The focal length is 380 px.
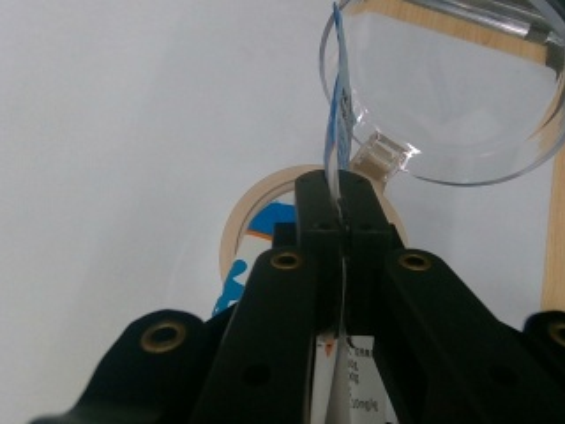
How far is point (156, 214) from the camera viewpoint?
25.1 centimetres

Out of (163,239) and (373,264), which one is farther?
(163,239)

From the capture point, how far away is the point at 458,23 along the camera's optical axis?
30.3 cm

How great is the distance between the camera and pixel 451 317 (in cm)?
6.1

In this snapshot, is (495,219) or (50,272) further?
(495,219)

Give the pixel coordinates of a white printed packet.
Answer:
(336, 133)

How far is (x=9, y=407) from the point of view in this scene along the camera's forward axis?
22.1 centimetres

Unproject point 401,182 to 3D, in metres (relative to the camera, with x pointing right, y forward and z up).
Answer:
(0.085, 0.267, 0.021)

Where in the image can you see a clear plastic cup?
(459, 98)

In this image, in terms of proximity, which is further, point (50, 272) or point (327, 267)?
point (50, 272)

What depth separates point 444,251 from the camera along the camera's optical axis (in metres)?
0.258

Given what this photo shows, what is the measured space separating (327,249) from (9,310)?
231 mm

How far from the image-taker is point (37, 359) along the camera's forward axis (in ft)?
0.747

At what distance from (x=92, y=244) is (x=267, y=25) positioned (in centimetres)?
19.7

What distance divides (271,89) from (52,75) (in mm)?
148

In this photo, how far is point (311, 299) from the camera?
6.7 centimetres

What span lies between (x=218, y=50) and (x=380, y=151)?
18.3cm

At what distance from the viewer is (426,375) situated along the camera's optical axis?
5.9cm

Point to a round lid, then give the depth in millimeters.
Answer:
[235, 219], 159 millimeters

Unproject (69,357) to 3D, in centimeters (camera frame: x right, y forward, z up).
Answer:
(-12.3, 22.9, -8.5)
